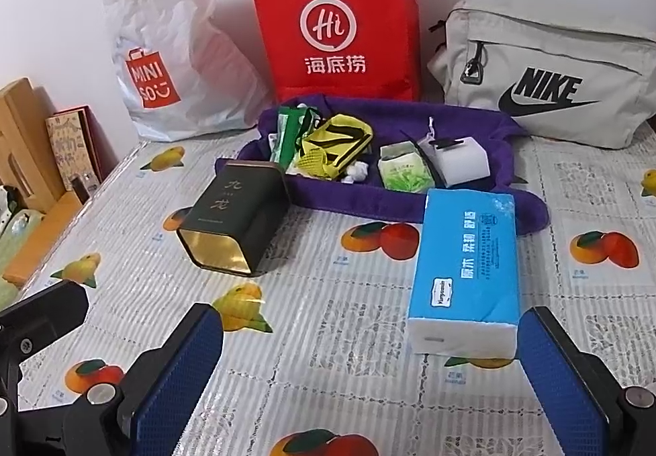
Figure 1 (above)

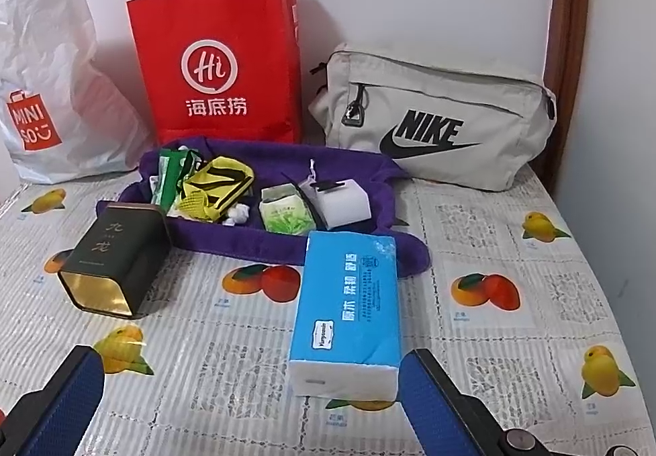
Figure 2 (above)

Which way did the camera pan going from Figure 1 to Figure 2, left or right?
right
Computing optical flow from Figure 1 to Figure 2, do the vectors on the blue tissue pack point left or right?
left
